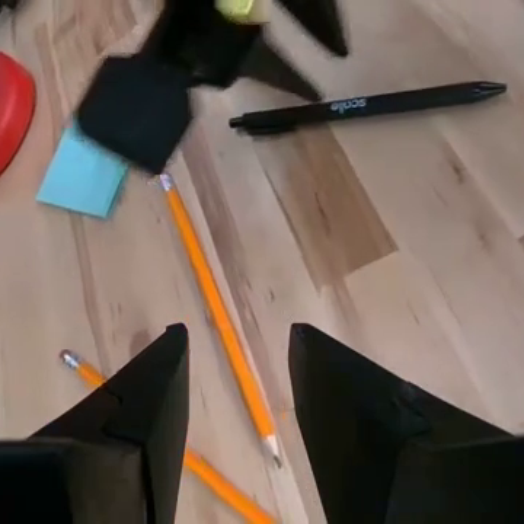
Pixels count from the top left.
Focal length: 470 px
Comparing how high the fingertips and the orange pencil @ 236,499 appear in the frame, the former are higher.
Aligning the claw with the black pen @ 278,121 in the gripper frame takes 3.6 cm right and 3.5 cm up.
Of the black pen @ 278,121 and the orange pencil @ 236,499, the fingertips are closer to the orange pencil.
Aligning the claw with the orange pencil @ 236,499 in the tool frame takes 0.7 cm right and 12.7 cm down.
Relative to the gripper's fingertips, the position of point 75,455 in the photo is lower.
